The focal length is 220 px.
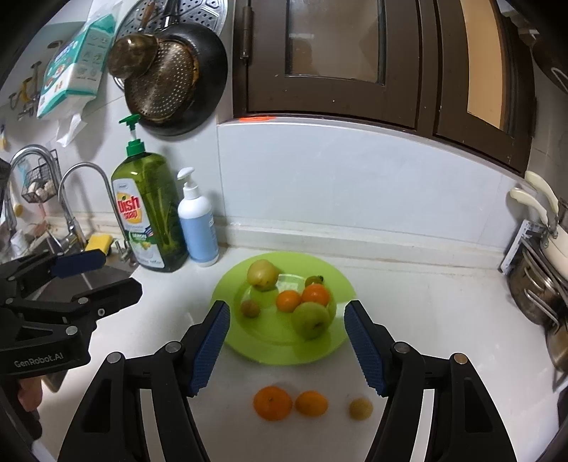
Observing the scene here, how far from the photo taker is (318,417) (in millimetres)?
192

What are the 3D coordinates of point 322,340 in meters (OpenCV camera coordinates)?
(0.047, 0.127, 0.266)

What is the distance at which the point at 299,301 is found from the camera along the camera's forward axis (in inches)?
11.96

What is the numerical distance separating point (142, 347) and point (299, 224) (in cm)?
35.5

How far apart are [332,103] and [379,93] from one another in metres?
0.094

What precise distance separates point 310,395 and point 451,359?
0.600 feet

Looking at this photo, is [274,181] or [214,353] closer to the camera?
[214,353]

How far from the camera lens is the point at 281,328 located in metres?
0.294

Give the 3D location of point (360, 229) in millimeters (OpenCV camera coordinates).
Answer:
(144, -28, 412)

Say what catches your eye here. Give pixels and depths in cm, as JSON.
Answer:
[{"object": "green plate", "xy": [284, 348], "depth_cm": 26.0}, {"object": "desk", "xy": [426, 320], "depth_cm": 30.0}]

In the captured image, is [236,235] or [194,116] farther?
[236,235]

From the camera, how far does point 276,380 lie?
0.767 ft

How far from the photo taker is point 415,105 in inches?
12.11

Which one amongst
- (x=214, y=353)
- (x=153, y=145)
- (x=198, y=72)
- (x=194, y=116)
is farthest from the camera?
(x=153, y=145)

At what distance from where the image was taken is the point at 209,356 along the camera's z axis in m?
0.082

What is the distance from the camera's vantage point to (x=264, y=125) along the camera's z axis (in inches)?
12.73

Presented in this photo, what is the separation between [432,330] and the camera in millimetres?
281

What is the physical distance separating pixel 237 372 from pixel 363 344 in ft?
0.709
